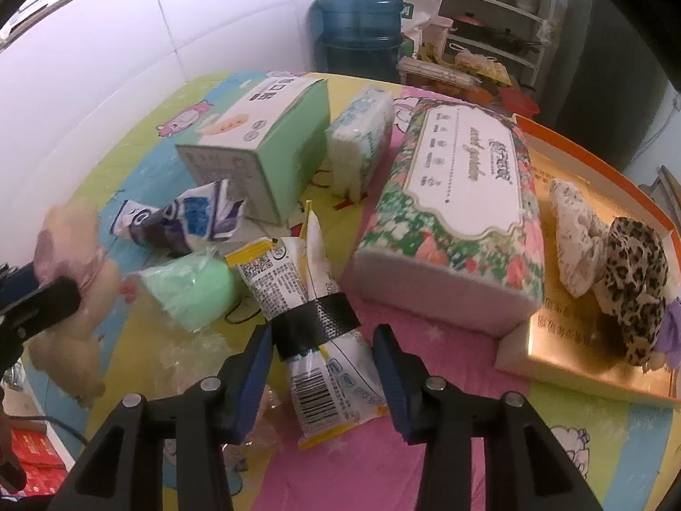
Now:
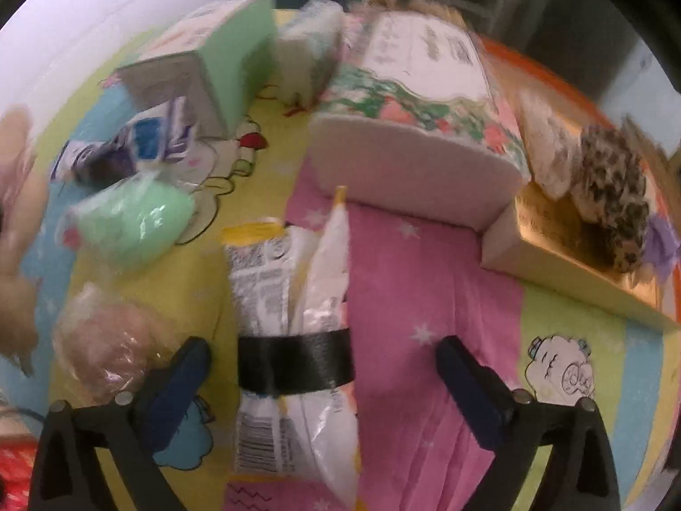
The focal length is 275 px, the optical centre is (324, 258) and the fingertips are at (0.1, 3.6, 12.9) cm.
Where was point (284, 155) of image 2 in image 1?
[332, 251]
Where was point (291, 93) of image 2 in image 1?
[342, 188]
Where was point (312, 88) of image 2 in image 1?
[361, 183]
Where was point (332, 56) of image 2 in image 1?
[382, 149]
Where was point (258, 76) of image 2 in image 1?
[311, 161]
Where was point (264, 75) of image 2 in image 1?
[317, 159]
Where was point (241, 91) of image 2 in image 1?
[294, 181]
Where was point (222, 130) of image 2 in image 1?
[275, 217]
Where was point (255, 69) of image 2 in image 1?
[309, 156]
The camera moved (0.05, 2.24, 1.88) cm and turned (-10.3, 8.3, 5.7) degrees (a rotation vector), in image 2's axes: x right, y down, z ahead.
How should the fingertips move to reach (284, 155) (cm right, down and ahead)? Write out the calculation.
In image 1: (332, 251)
Lens distortion: too large to triangulate
Depth ≈ 13.6 cm
Right of the camera ≈ -2.1 cm
Down from the camera ≈ -5.4 cm
Offset = (right, down, depth) − fingertips = (-2.1, -5.4, 13.6) − (0.1, 3.6, 12.9) = (-2.2, -9.0, 0.7) cm
Would the fingertips close on that exact spot? no
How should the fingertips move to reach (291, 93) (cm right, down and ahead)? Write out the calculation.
In image 1: (342, 188)
Lens distortion: too large to triangulate
Depth ≈ 13.8 cm
Right of the camera ≈ -1.9 cm
Down from the camera ≈ -9.6 cm
Offset = (right, down, depth) − fingertips = (-1.9, -9.6, 13.8) − (0.1, 3.6, 12.9) = (-2.0, -13.2, 0.9) cm
Would the fingertips close on that exact spot? no
